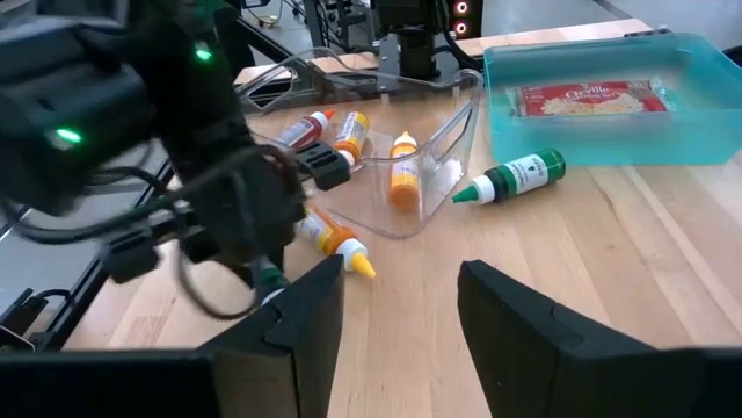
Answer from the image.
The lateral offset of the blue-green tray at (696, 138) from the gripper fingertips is thirty-one centimetres right.
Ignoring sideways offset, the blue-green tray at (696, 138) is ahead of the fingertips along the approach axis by twenty-seven centimetres.
